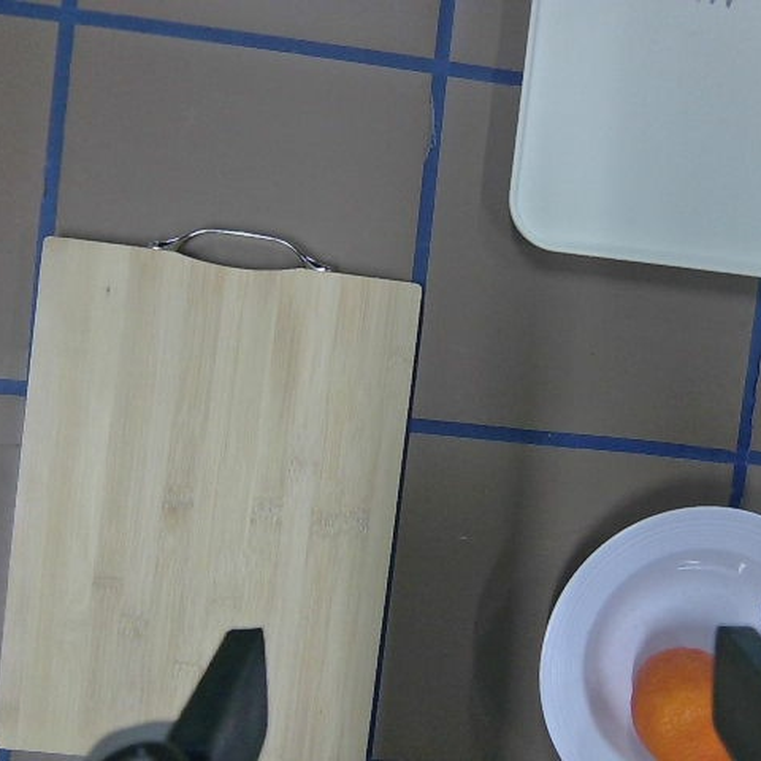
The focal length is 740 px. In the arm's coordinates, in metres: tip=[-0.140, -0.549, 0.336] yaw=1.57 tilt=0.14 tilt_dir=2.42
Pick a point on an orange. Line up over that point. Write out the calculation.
Orange: at (673, 685)
Going straight down, the gripper lands at: (403, 466)
Offset right in the image ≈ 0.170 m
Offset up in the image ≈ -0.145 m
Image right, in the arm's axes = (cos(yaw), sin(yaw)) = (cos(1.57), sin(1.57)) = (0.001, 1.000)
Image up, in the arm's axes = (-sin(yaw), cos(yaw)) = (-1.000, 0.001)
Move = offset right × image right + offset up × image up = 0.170 × (0.001, 1.000) + (-0.145) × (-1.000, 0.001) = (0.145, 0.170) m
New position = tip + move = (-0.140, -0.549) + (0.145, 0.170) = (0.005, -0.379) m
Distance to move = √(0.145² + 0.170²) = 0.223 m
Lined up already (within 0.02 m)? 0.223 ≥ 0.02, so no
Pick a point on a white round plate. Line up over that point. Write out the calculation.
White round plate: at (687, 571)
Going straight down, the gripper lands at: (403, 466)
Offset right in the image ≈ 0.192 m
Offset up in the image ≈ -0.078 m
Image right, in the arm's axes = (cos(yaw), sin(yaw)) = (cos(1.57), sin(1.57)) = (0.001, 1.000)
Image up, in the arm's axes = (-sin(yaw), cos(yaw)) = (-1.000, 0.001)
Move = offset right × image right + offset up × image up = 0.192 × (0.001, 1.000) + (-0.078) × (-1.000, 0.001) = (0.078, 0.192) m
New position = tip + move = (-0.140, -0.549) + (0.078, 0.192) = (-0.062, -0.357) m
Distance to move = √(0.078² + 0.192²) = 0.207 m
Lined up already (within 0.02 m)? 0.207 ≥ 0.02, so no
